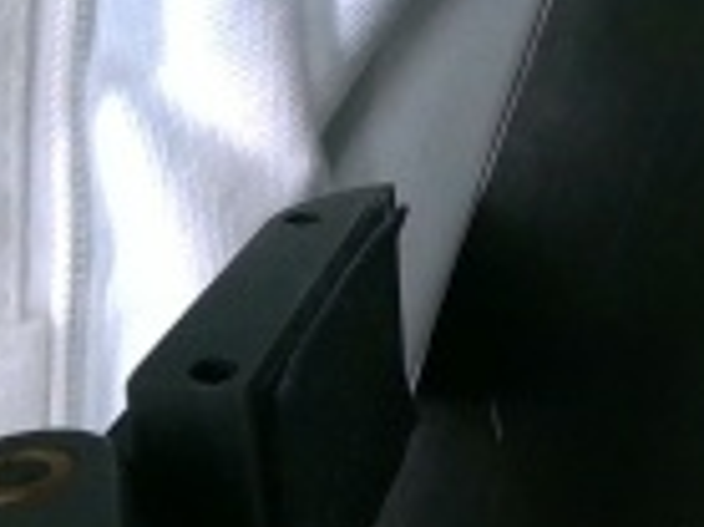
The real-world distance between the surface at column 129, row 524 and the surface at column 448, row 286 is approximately 5 cm.
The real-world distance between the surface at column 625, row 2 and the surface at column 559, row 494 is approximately 5 cm.
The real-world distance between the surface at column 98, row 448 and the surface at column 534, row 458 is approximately 5 cm.
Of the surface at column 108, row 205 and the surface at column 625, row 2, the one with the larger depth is the surface at column 108, row 205.
